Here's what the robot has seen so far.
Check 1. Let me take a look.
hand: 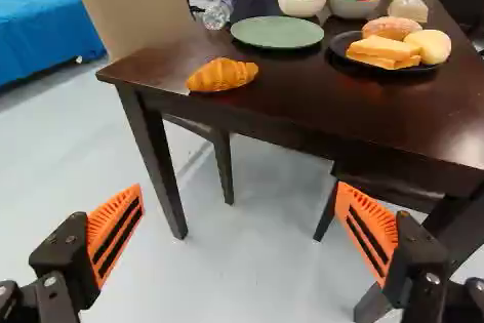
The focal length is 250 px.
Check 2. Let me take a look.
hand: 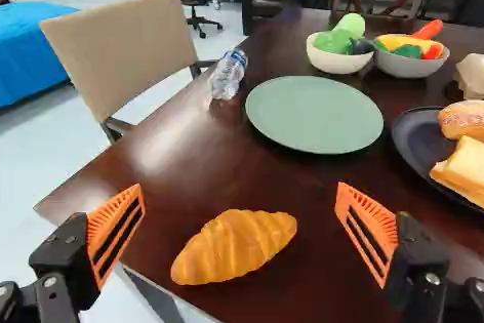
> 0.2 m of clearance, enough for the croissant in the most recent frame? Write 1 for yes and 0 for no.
1
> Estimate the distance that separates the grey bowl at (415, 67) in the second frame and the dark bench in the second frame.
Estimated: 0.552 m.
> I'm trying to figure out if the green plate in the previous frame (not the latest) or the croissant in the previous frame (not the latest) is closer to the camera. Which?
I'd say the croissant.
